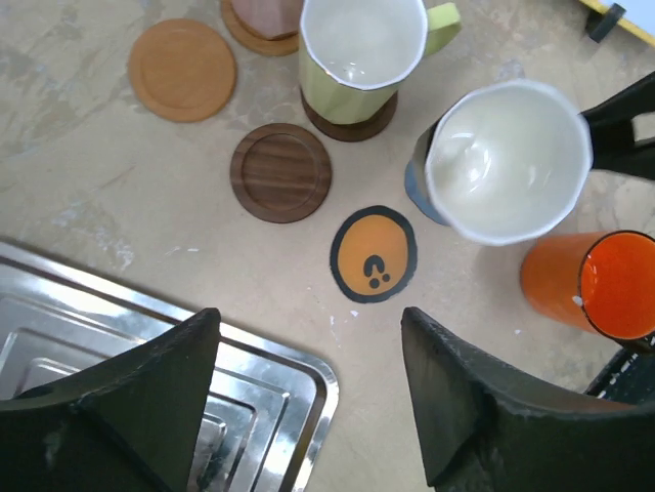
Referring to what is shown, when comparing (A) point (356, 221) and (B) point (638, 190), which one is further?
(B) point (638, 190)

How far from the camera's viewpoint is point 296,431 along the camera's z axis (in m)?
0.366

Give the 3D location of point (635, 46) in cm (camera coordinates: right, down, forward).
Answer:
(30.9, -20.7, 40.2)

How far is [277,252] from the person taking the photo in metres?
0.363

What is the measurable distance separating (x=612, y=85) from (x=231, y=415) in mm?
494

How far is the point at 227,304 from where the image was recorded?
359 millimetres

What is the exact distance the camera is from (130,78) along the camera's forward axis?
342mm

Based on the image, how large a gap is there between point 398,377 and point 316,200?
0.184 metres

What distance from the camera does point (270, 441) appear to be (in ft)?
1.195

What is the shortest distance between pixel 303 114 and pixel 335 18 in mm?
92

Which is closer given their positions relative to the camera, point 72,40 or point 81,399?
point 81,399

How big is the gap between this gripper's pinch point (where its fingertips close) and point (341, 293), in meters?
0.224

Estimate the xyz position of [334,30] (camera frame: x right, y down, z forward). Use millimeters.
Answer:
(1, -168, 303)

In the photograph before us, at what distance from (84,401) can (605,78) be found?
50.1 centimetres

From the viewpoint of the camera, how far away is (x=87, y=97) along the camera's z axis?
13.49 inches

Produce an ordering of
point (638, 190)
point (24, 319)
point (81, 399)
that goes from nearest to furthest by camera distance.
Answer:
point (81, 399) < point (24, 319) < point (638, 190)

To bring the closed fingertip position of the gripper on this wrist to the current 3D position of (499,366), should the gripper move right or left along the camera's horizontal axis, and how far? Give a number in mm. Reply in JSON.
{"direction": "right", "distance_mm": 46}

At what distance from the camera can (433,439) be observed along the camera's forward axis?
107 mm

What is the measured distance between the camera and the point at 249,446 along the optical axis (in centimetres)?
36.2

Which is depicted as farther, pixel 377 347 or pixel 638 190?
pixel 638 190

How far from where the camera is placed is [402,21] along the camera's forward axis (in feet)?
0.899

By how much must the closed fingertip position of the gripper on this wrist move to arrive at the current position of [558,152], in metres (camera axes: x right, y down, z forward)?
(0.133, -0.079, 0.071)

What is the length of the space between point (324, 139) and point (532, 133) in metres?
0.190

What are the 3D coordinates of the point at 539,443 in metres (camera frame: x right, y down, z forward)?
(0.029, 0.027, 0.054)

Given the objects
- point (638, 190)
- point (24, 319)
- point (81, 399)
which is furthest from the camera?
point (638, 190)

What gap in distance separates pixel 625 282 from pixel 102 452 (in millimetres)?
416

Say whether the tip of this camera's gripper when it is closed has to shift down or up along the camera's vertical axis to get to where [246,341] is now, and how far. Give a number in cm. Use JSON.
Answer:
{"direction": "down", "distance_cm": 5.7}
